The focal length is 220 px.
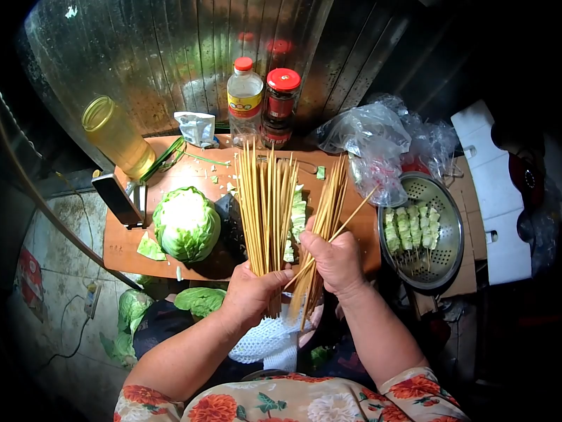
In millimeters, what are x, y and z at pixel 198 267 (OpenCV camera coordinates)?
(-204, 140, 496)

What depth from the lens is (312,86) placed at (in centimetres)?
43.9

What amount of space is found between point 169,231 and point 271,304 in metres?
0.226

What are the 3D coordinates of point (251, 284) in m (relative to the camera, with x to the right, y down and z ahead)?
(-0.040, 0.096, 0.274)

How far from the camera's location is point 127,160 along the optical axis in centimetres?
44.7

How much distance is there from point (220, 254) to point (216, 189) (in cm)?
16.1

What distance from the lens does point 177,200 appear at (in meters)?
0.406

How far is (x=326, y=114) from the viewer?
539 millimetres

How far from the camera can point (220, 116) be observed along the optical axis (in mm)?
549

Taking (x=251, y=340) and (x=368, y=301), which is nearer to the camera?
(x=368, y=301)

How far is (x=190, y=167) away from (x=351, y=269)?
1.560 ft

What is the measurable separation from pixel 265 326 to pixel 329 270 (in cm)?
36.3

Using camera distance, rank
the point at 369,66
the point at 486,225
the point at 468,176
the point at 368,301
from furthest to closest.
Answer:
1. the point at 468,176
2. the point at 486,225
3. the point at 369,66
4. the point at 368,301

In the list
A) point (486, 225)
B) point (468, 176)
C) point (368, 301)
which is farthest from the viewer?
point (468, 176)

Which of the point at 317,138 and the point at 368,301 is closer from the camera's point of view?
the point at 368,301

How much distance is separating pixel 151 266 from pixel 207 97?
443 mm

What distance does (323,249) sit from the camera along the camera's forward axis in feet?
0.874

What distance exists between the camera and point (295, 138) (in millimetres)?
579

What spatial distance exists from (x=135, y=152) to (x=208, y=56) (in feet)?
0.963

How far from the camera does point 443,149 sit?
0.581 metres

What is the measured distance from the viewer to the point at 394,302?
0.725m

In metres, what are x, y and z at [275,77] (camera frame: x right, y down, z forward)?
(-0.016, -0.254, 0.357)
